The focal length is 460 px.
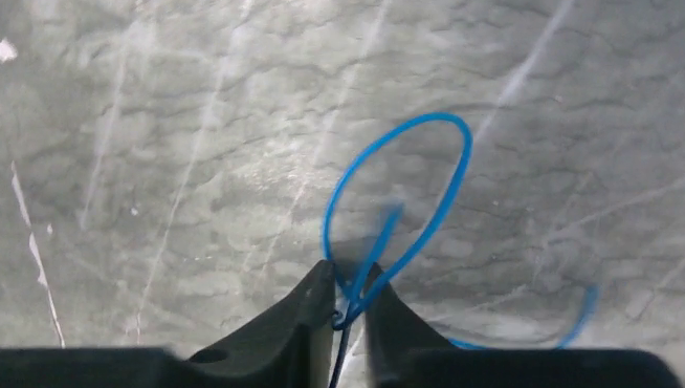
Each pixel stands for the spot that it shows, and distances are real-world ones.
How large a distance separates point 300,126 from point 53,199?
3.73 inches

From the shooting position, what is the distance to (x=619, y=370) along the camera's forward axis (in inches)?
1.20

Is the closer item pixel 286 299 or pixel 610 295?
pixel 286 299

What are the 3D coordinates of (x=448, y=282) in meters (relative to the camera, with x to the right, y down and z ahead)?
(0.035, 0.029, 0.148)

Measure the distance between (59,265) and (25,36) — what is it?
8.2cm

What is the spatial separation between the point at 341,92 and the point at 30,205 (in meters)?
0.121

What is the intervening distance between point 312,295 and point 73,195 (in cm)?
10.3

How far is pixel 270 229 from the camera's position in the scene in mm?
152

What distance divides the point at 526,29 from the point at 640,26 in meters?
0.028

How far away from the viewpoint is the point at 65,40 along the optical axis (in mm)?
140

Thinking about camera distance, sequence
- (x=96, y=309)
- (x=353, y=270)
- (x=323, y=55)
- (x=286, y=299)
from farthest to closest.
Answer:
(x=96, y=309) → (x=353, y=270) → (x=323, y=55) → (x=286, y=299)

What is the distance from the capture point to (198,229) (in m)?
0.157

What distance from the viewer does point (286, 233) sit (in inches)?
5.98

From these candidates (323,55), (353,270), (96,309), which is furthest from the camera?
(96,309)

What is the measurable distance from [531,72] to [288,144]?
72 mm

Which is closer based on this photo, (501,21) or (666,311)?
(501,21)

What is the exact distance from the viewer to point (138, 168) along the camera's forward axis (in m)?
0.152

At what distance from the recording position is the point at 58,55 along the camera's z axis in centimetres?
14.2

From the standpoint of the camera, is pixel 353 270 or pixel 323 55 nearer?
pixel 323 55

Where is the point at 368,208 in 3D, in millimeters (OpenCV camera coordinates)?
(8, 5, 143)

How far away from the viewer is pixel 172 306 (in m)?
0.173

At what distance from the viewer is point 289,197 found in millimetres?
147

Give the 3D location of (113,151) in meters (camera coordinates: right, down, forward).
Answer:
(-0.074, -0.014, 0.152)
